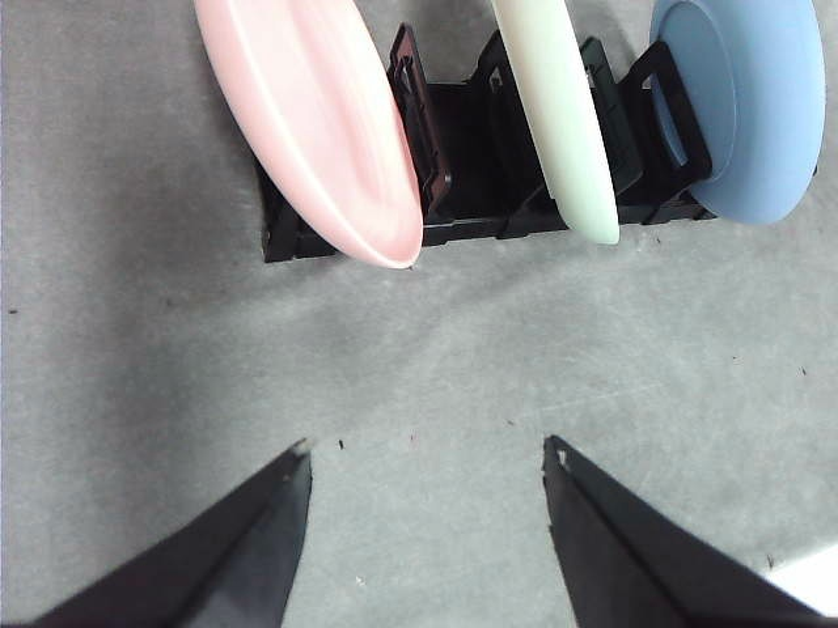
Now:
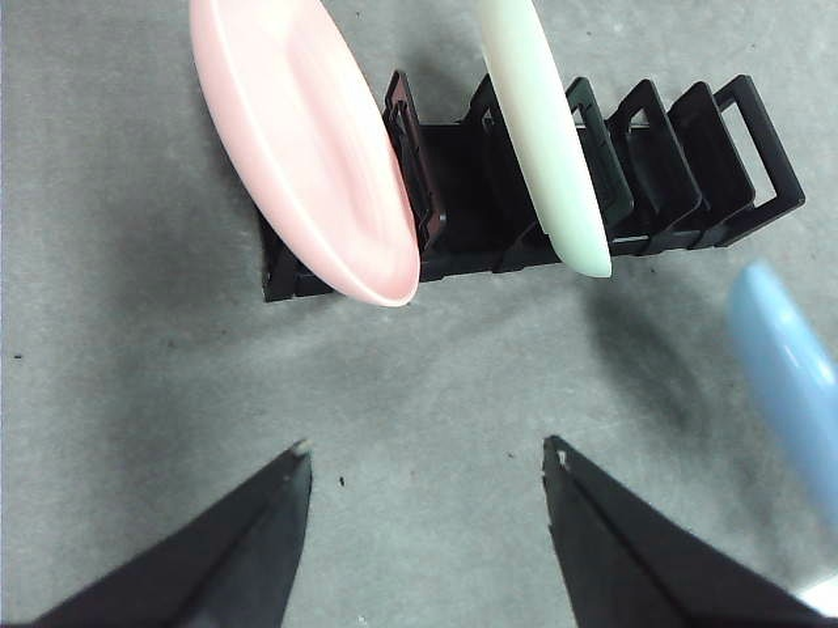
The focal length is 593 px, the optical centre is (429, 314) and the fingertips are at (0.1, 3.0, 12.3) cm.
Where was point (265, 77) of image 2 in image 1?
[266, 26]
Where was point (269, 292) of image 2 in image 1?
[268, 253]
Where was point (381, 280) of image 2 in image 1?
[384, 241]
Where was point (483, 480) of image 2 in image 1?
[483, 447]
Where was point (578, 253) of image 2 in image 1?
[585, 217]
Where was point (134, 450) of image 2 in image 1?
[131, 408]
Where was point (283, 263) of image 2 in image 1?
[284, 223]
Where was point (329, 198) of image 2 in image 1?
[331, 155]
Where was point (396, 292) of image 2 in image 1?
[399, 253]
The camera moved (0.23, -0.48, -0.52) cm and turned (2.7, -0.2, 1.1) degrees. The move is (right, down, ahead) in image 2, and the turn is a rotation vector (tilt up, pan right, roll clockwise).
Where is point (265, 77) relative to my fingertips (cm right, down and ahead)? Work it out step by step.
Same point in image 1: (266, 26)
Lens distortion: small
With the camera's turn undone = (266, 26) rotated by (-2.7, 0.2, -1.1) degrees = (267, 63)
Shift in y = 63 - 77 = -14 px
Pixels from centre = 63 - 314 = -251 px
Depth = (focal length * move down - pixels from centre * move ahead) / shift = (593 * (-0.48) - (-251) * (-0.52)) / (-14) = (-284.64 - 130.52) / (-14) = -415.16 / (-14) = 29.7 cm
Right of the camera = (x - centre x) * depth / focal length = (265 - 429) * 29.7 / 593 = -8.2 cm
Down from the camera = (y - centre y) * depth / focal length = (77 - 314) * 29.7 / 593 = -11.9 cm
From the fingertips = (right, down, depth) - fingertips = (-8.2, -11.9, 29.7) - (0.1, 3.0, 12.3) = (-8.3, -14.9, 17.4) cm
Is that point where the fingertips would close? no
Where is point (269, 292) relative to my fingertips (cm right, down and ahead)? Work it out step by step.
Same point in image 1: (268, 253)
Lens distortion: small
With the camera's turn undone = (268, 253) rotated by (-2.7, 0.2, -1.1) degrees = (270, 284)
Shift in y = 284 - 292 = -8 px, too small to triangulate
Estimated depth ~ 35.3 cm
Right of the camera = (x - centre x) * depth / focal length = (269 - 429) * 35.3 / 593 = -9.5 cm
Down from the camera = (y - centre y) * depth / focal length = (292 - 314) * 35.3 / 593 = -1.3 cm
From the fingertips = (right, down, depth) - fingertips = (-9.5, -1.3, 35.3) - (0.1, 3.0, 12.3) = (-9.6, -4.3, 23.0) cm
Is that point where the fingertips would close? no
